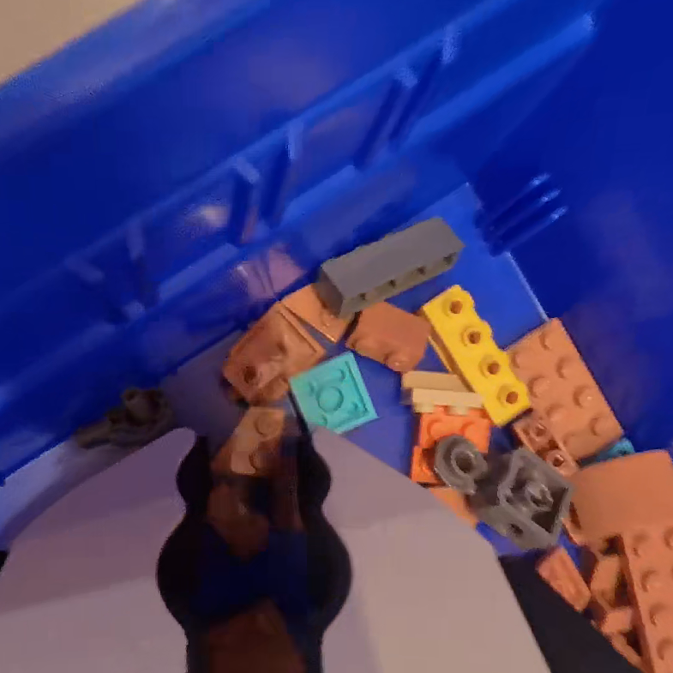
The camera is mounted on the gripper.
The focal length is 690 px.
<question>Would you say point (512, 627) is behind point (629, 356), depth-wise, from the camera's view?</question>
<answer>no</answer>
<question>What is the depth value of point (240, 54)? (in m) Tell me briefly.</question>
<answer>0.072 meters from the camera.</answer>
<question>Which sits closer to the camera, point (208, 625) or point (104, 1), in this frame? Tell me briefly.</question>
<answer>Point (208, 625) is nearer.</answer>
